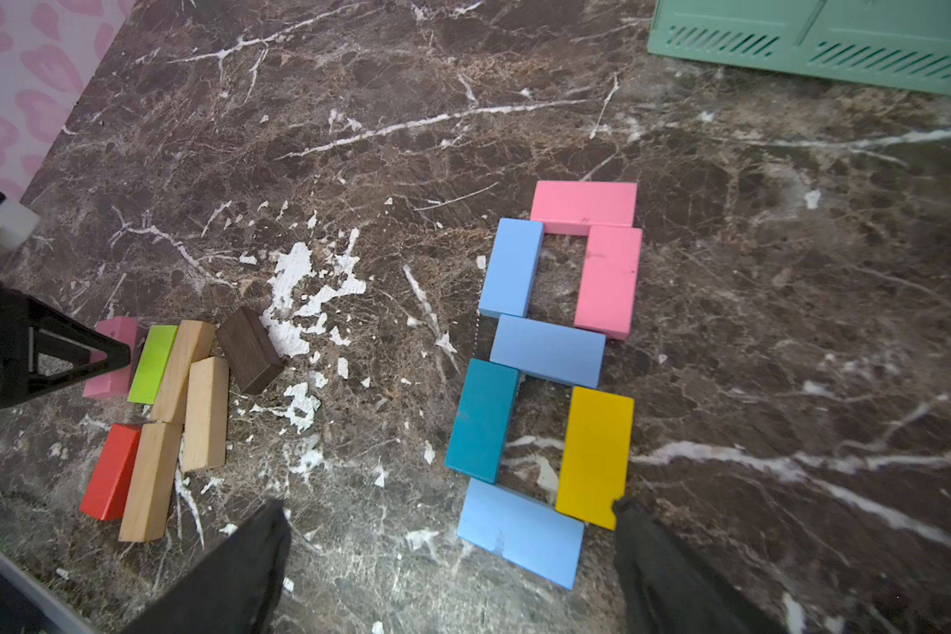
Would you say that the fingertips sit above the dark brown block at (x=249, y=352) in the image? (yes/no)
No.
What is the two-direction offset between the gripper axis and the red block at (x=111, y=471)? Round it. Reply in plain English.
Move the gripper 0.26 meters left and 0.13 meters down.
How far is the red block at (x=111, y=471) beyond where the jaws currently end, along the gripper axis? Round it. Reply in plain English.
I'd say 0.13 meters.
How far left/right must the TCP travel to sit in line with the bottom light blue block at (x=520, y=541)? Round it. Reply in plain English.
0.04 meters right.
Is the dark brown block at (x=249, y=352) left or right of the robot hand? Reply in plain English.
Left, as far as I can tell.
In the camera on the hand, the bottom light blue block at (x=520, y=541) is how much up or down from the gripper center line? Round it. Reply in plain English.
Target offset 0.09 meters down.
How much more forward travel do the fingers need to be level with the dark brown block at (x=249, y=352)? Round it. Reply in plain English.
Roughly 0.16 meters.
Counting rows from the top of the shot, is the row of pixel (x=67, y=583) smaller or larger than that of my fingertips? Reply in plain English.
The row number is larger for pixel (x=67, y=583).
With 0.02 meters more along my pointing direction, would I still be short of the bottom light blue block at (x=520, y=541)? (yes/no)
Yes.
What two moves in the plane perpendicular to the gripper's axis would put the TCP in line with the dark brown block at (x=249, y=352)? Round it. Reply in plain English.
Move 0.15 meters left and 0.05 meters down.
